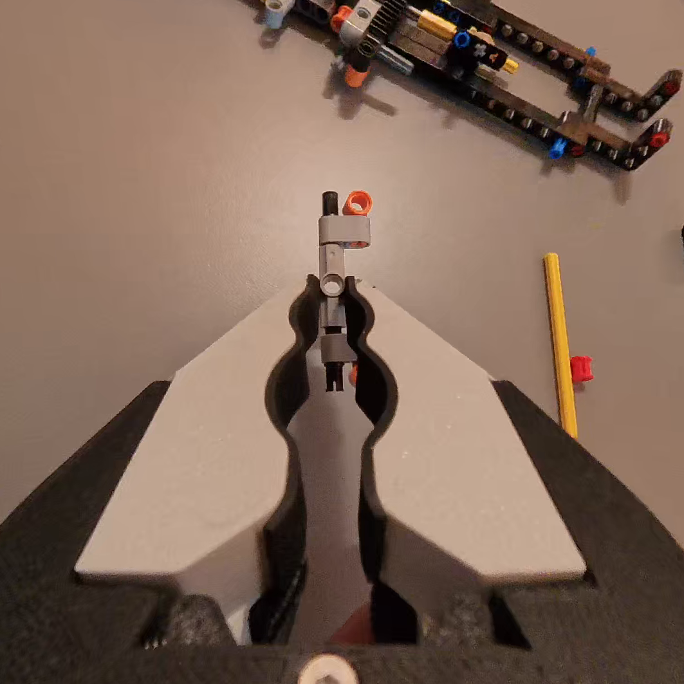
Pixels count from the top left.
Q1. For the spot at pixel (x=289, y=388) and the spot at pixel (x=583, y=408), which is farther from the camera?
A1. The spot at pixel (x=583, y=408).

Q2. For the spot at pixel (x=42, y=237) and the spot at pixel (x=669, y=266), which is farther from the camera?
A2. The spot at pixel (x=669, y=266).

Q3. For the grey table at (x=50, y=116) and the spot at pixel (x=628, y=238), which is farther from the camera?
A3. The spot at pixel (x=628, y=238).

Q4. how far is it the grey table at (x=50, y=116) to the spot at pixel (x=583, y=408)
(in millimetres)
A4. 217 millimetres.

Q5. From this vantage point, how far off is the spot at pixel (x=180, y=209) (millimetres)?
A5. 180 millimetres.

